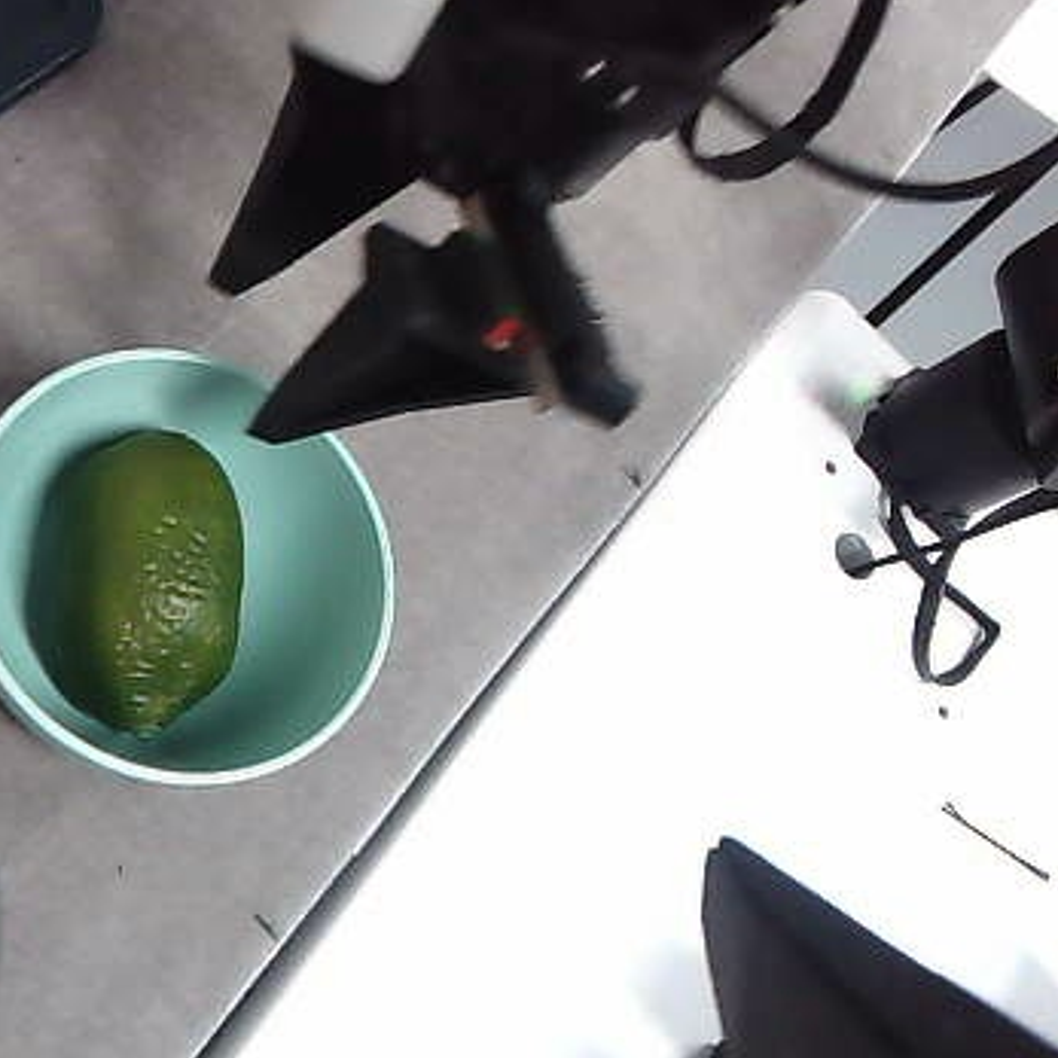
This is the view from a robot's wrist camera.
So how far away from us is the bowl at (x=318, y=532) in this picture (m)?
0.408 meters
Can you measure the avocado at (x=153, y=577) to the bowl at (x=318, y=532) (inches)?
2.4 inches
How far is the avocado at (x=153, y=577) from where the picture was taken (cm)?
36.5 centimeters
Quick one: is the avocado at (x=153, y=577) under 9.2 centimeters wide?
yep
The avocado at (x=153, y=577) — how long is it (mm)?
84 millimeters
